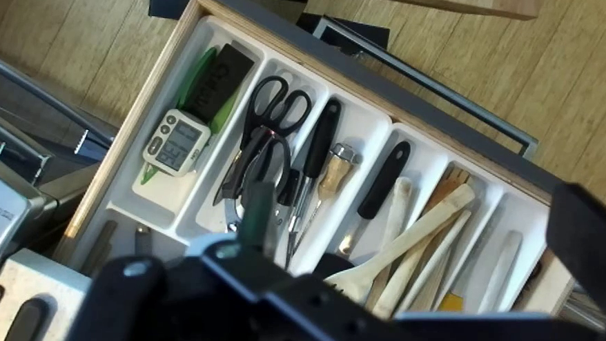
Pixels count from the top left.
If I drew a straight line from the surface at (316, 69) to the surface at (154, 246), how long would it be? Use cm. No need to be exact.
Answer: I get 33 cm.
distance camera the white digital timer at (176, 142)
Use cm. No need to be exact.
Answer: Its depth is about 67 cm.
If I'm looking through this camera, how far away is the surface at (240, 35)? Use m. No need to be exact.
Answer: The depth is 0.66 m.
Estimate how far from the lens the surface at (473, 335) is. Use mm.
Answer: 93 mm or so.
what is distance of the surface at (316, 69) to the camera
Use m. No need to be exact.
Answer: The depth is 0.64 m.
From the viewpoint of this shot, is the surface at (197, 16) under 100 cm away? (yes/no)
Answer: Yes.
